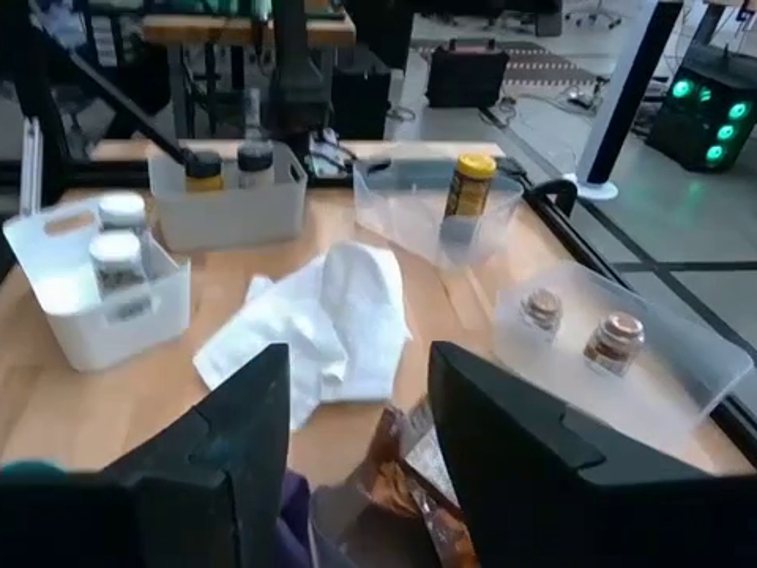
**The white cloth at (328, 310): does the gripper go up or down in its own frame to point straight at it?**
Down

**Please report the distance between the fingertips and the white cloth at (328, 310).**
About 0.427 m

